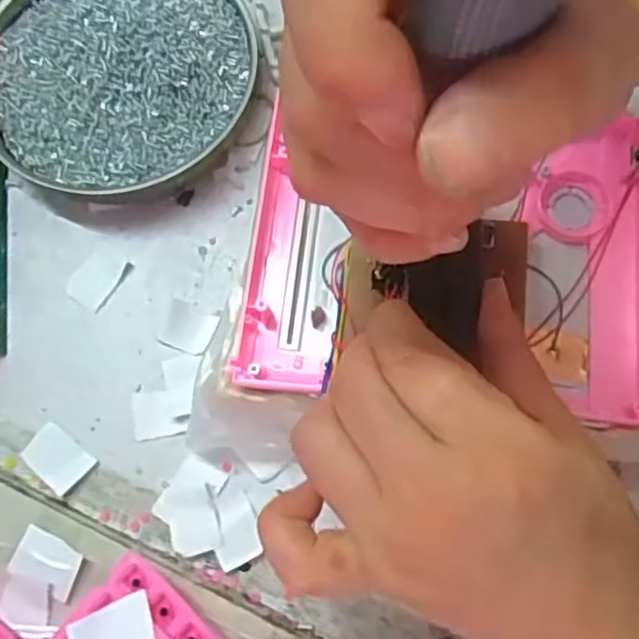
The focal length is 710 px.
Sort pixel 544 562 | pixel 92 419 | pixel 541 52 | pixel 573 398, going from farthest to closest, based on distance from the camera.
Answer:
pixel 92 419, pixel 573 398, pixel 544 562, pixel 541 52

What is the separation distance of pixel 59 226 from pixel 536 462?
25.4 cm

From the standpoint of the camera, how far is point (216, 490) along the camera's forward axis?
0.310m

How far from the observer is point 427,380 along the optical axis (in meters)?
0.206

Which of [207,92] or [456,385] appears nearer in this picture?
[456,385]

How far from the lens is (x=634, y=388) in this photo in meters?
0.273

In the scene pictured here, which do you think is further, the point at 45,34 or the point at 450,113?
the point at 45,34

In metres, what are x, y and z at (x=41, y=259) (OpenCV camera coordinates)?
(-0.133, -0.029, 0.344)

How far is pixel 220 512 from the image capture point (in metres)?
0.306

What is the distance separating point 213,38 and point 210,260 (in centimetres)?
10.9

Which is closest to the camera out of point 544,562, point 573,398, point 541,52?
point 541,52

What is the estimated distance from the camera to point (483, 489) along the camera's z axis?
19.4cm

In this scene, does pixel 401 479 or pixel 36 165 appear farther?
pixel 36 165

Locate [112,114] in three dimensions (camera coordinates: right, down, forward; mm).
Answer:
(-102, -102, 351)

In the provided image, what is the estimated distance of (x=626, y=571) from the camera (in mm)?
209

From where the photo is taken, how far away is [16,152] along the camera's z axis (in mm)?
344

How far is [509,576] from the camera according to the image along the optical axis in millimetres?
202

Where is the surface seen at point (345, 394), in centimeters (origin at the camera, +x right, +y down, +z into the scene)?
(0.8, 2.3, 21.9)

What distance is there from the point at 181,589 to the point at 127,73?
23.9cm

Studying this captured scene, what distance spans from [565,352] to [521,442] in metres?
0.098

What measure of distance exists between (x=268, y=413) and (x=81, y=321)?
108 millimetres

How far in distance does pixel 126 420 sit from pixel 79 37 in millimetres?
190

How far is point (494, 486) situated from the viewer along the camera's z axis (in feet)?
0.635
